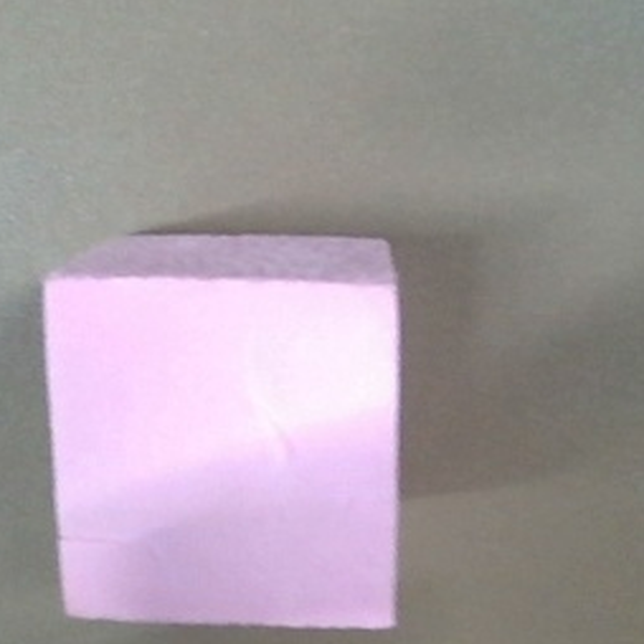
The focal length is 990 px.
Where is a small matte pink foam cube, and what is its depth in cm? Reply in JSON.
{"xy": [221, 368], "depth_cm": 16.8}
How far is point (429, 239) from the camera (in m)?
0.220
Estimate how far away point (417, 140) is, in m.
0.215
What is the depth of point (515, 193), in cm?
21.7
